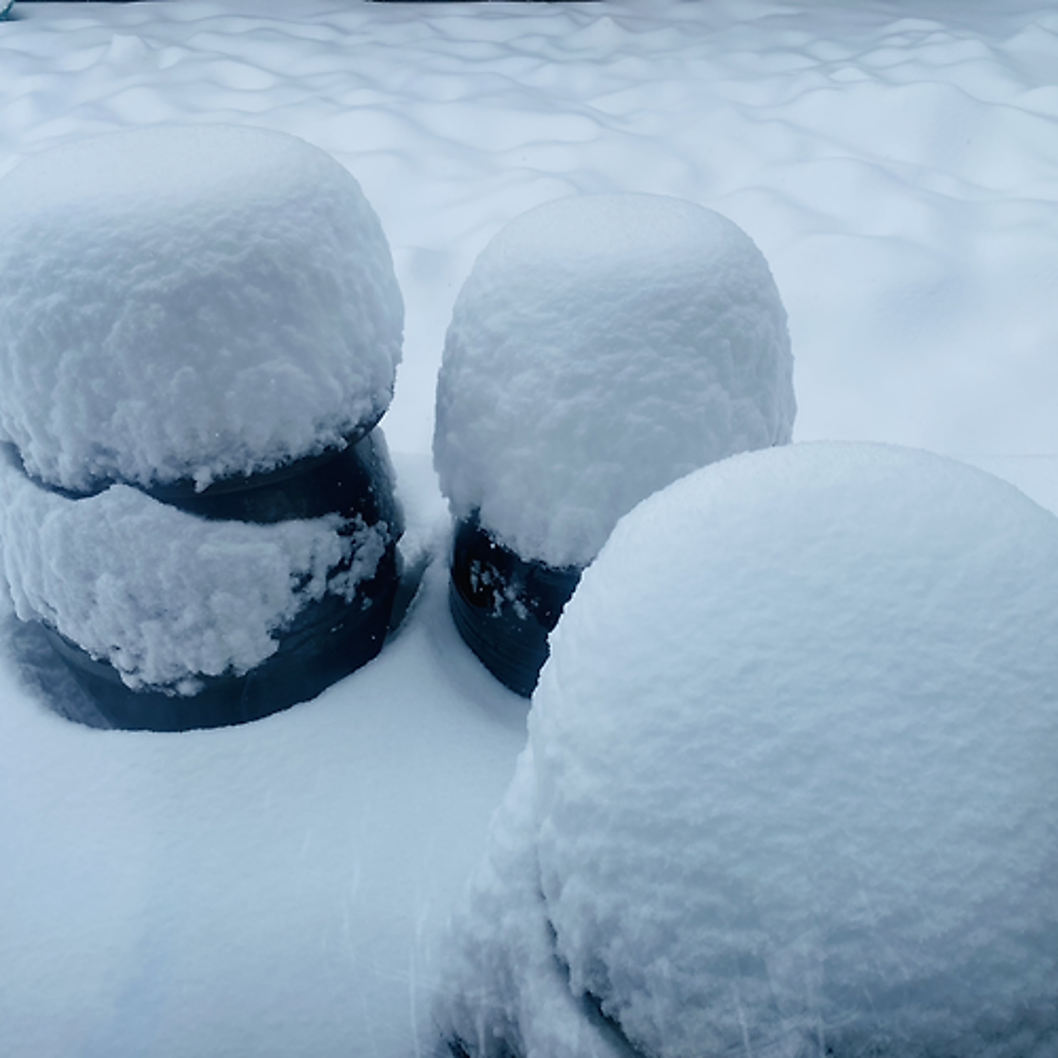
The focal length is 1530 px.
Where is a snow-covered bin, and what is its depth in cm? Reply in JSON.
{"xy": [591, 394], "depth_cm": 201.1}
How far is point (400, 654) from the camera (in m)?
2.297
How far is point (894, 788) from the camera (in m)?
1.446
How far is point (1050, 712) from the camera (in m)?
1.464
